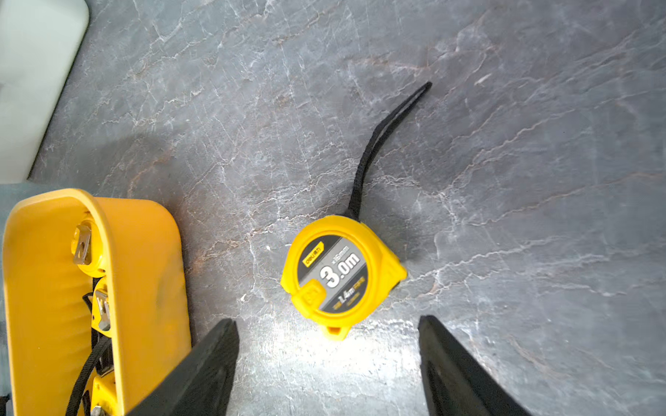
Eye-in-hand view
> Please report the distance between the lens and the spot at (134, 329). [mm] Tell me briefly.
In this image, the depth of the spot at (134, 329) is roughly 174 mm.
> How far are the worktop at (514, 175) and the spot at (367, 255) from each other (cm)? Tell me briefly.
Taking depth into account, the worktop at (514, 175) and the spot at (367, 255) are 8.9 cm apart.
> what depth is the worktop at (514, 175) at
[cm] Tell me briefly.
Looking through the camera, the worktop at (514, 175) is about 13.7 cm away.
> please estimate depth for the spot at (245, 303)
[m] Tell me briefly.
In this image, the depth of the spot at (245, 303) is roughly 0.205 m.
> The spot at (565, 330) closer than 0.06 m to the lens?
nope
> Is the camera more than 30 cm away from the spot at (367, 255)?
nope
